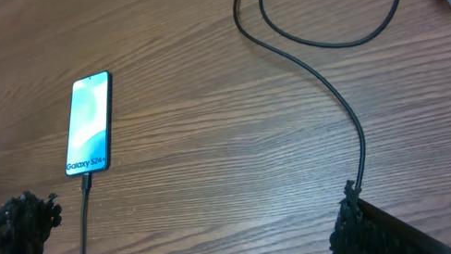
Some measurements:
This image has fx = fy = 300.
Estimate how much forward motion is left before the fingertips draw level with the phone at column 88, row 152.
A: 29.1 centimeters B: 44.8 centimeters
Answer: A
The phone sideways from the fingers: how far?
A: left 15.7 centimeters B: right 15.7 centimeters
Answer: A
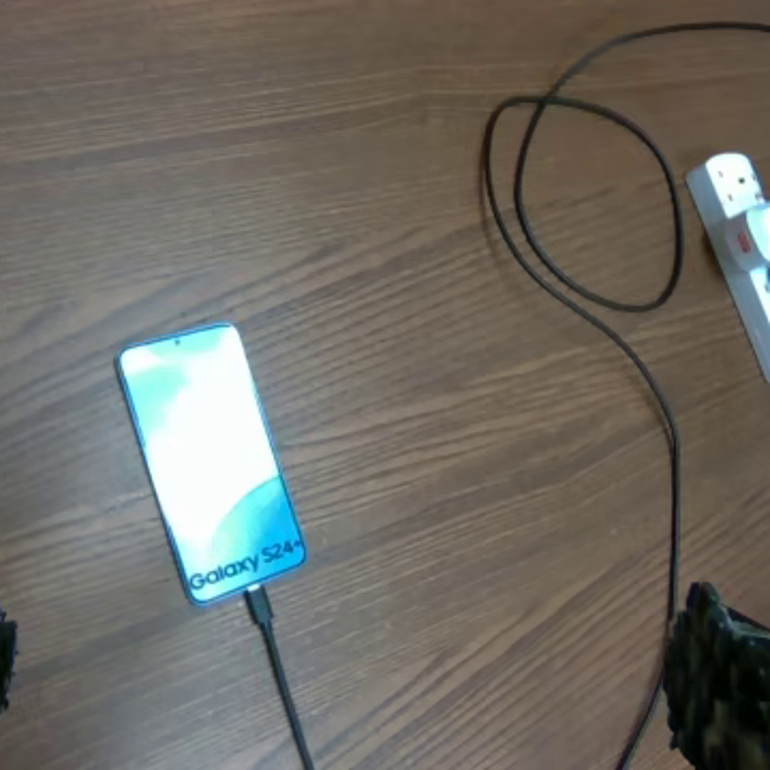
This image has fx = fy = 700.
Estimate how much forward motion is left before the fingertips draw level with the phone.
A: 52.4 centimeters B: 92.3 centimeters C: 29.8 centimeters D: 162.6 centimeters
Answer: C
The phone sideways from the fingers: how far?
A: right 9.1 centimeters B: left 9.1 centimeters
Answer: B
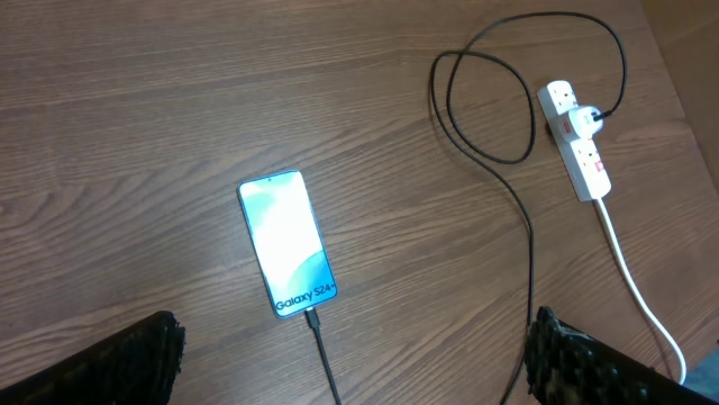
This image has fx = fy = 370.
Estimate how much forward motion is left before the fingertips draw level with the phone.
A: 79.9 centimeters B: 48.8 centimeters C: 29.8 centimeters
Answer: C
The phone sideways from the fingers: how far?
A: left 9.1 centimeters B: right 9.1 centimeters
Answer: A
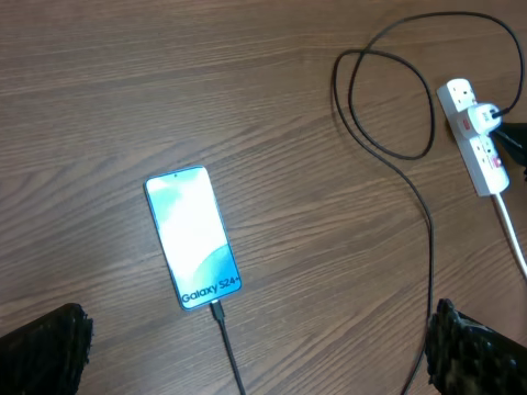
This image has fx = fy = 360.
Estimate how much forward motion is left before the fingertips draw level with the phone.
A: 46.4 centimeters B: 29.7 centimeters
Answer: B
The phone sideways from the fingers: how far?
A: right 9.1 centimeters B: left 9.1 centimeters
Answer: B
